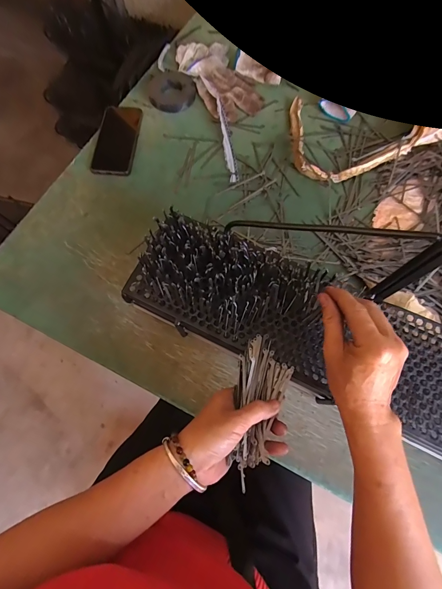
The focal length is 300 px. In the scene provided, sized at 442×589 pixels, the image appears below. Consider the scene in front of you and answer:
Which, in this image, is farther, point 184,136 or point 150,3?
point 150,3

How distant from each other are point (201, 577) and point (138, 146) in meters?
0.66

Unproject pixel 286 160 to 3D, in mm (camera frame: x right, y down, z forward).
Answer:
(126, -259, 582)

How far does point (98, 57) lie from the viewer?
1.18m

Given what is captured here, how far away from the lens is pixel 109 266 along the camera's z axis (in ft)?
1.66

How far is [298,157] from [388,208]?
18.8 cm

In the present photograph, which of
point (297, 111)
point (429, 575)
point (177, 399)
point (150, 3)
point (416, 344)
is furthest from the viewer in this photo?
point (150, 3)

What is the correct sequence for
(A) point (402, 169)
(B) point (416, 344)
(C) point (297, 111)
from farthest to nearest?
(C) point (297, 111) > (A) point (402, 169) > (B) point (416, 344)

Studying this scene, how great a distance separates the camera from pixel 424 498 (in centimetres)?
39.8

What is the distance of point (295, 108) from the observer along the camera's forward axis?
61.9 centimetres

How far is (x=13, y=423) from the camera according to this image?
1.01 m

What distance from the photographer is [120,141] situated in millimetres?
585

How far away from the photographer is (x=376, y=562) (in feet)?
0.84

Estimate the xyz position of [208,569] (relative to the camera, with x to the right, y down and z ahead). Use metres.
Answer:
(-0.013, 0.279, 0.305)

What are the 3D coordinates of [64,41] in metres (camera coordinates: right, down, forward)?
(-0.575, -0.929, 1.101)

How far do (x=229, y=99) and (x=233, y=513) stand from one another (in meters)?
0.73

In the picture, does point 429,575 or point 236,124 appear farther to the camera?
point 236,124

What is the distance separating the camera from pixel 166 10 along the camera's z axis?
1.04 metres

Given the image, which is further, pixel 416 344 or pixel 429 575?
pixel 416 344

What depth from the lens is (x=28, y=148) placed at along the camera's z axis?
1.36m

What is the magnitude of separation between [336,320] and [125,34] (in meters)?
1.37

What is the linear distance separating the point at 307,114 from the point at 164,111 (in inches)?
11.70

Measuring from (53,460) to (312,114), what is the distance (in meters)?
1.21
